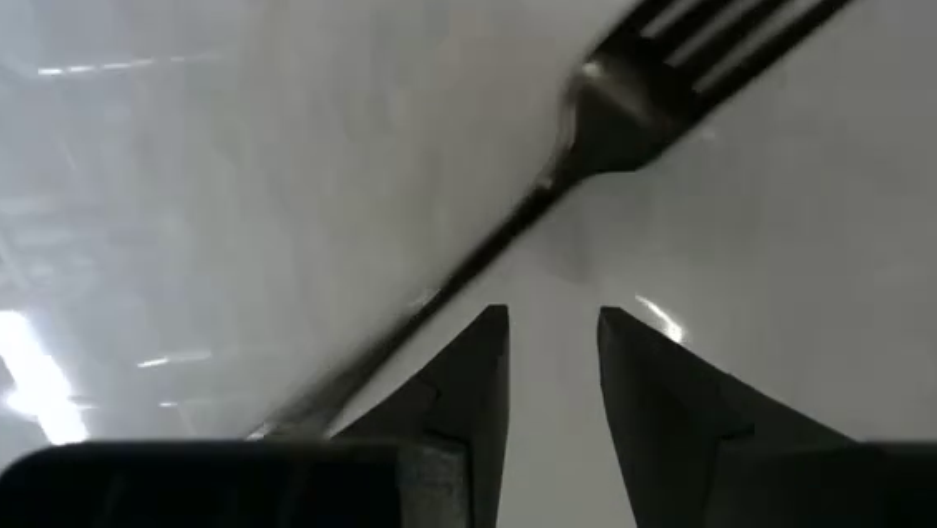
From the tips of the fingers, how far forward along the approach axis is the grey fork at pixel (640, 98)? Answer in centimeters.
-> 1.0 cm.
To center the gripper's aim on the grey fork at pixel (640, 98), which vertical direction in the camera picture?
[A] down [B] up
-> B
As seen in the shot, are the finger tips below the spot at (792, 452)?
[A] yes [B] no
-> B
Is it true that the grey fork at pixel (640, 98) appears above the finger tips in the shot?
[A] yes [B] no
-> A
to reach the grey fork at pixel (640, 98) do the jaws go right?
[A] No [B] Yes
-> B
